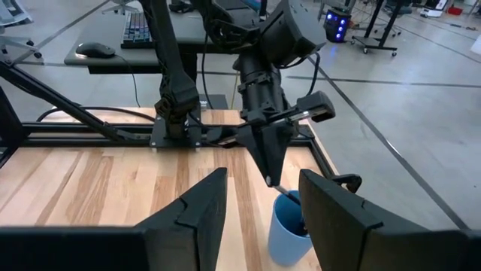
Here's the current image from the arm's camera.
the blue cup at (289, 245) gripper-relative location:
6.2cm right, then 22.5cm down, then 19.1cm forward.
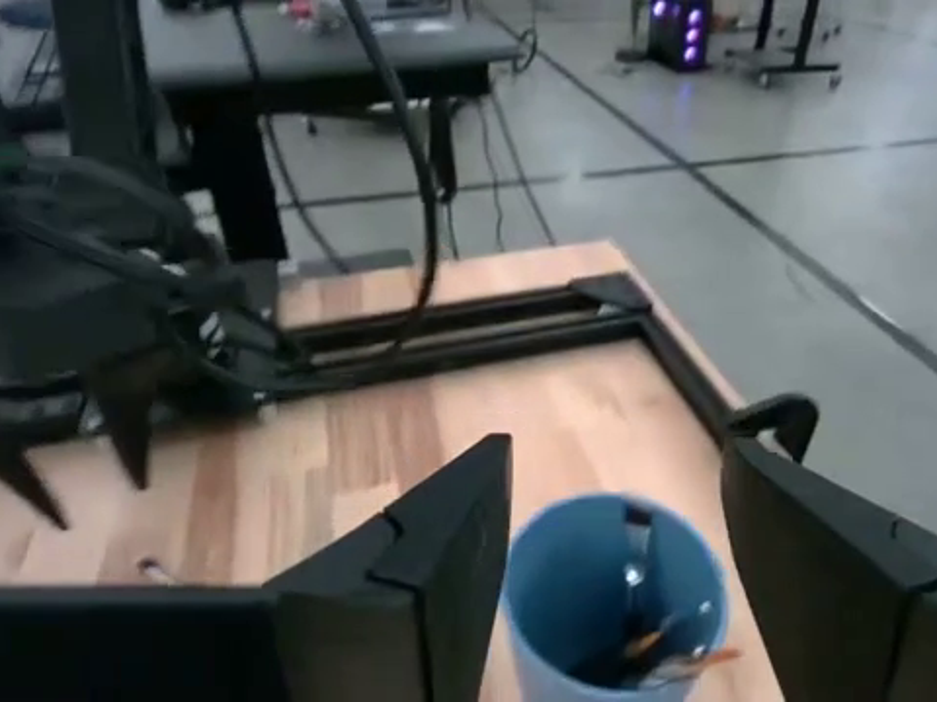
the blue cup at (565, 591) gripper-relative location:
0.9cm left, then 14.2cm down, then 13.1cm forward.
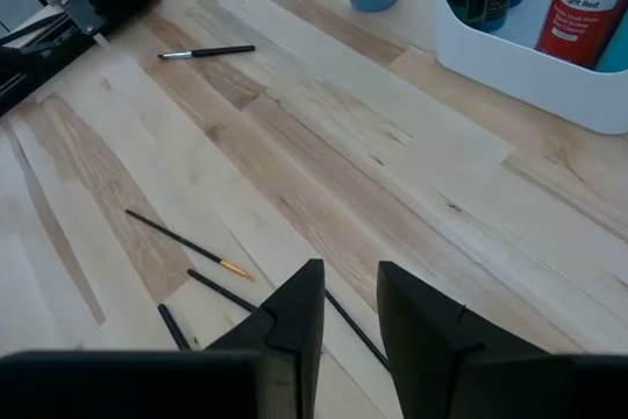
the red bottle at (583, 21) gripper-relative location:
17.6cm right, then 8.8cm up, then 19.8cm forward.
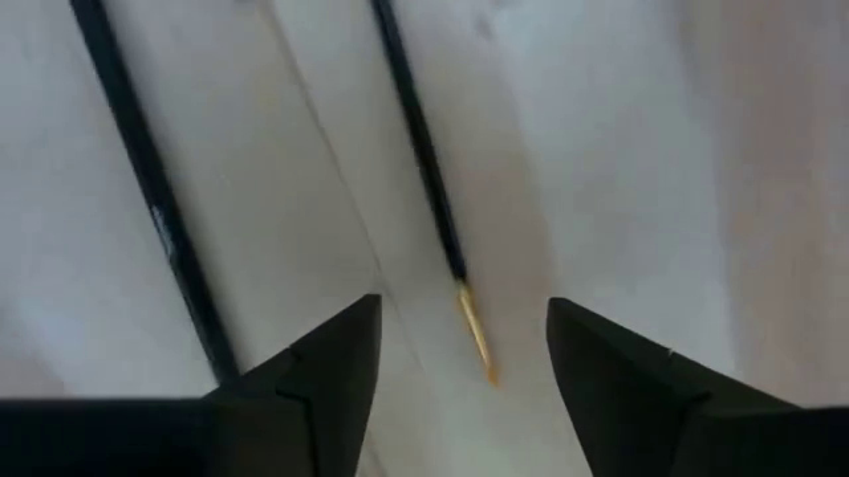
the thin paintbrush at (399, 77) gripper-relative location:
1.6cm left, then 5.6cm up, then 0.6cm forward.
